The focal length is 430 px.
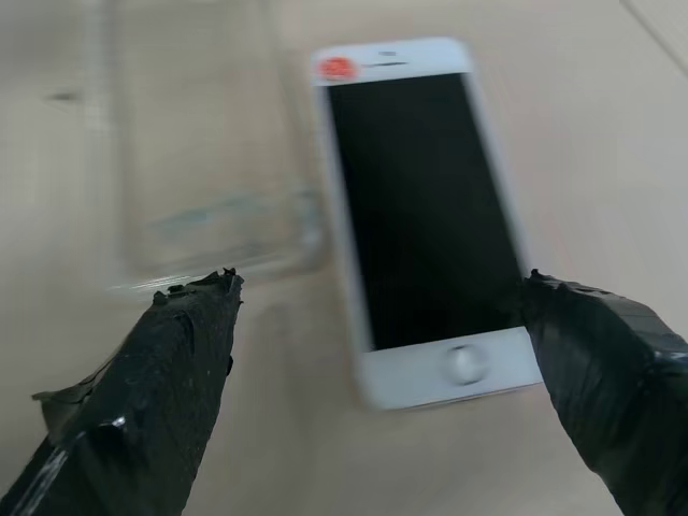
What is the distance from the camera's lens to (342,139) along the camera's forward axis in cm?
13.2

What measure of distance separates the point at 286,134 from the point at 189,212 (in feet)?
0.124

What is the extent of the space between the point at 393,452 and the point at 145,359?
0.067 metres

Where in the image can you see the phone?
(425, 216)

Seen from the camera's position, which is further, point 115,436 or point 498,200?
point 498,200

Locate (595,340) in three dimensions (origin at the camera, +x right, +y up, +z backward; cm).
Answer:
(4.3, -1.4, -7.1)

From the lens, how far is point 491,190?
127 millimetres

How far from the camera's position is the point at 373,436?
104 millimetres

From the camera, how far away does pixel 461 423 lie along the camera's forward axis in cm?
10.3

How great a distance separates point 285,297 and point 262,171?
4.0 cm

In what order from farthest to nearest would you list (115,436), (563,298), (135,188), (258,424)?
(135,188)
(258,424)
(563,298)
(115,436)

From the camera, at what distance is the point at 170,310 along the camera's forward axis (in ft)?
0.238

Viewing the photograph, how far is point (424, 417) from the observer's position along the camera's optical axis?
0.105 m

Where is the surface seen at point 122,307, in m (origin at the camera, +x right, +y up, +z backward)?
(-0.059, -0.014, -0.115)

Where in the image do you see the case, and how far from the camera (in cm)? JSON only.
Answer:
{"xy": [199, 161], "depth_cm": 13.0}

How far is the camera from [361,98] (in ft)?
0.451

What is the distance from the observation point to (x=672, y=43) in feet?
0.507

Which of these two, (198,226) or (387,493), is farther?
(198,226)

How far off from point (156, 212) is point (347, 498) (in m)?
0.093
